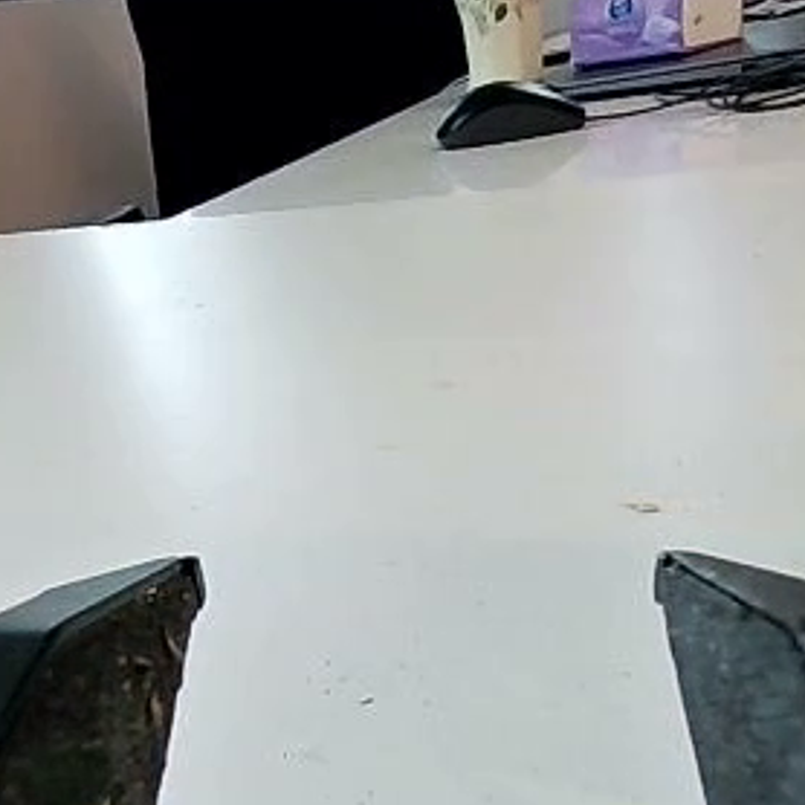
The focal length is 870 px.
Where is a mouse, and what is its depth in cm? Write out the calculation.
Position in the image: (508, 114)
Opposite edges: (445, 120), (577, 102)
Size in the image = √((577 - 445)² + (120 - 102)²) = 133 px
Physical size ≈ 9.0 cm
Distance from the camera = focal length · physical size / size in the image = 870 · 9.0 / 133 = 58.9 cm
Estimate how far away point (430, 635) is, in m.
0.16
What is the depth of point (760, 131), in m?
0.49
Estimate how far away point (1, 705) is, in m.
0.06
